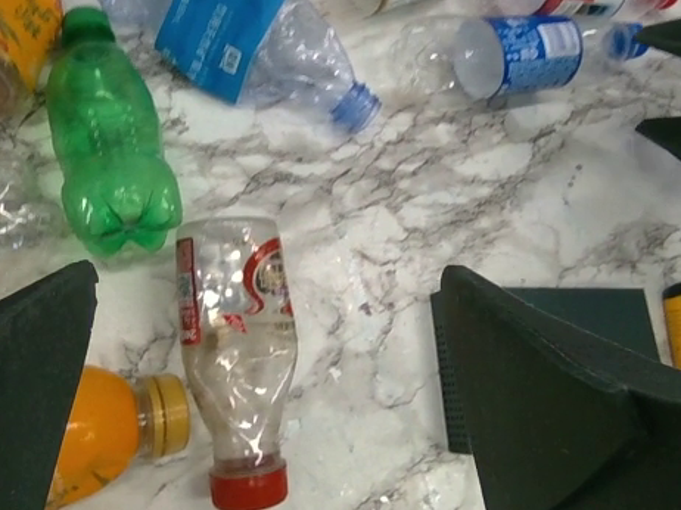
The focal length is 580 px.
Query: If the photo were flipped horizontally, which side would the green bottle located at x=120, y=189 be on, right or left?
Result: right
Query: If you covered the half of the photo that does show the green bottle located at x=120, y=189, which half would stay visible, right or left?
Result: right
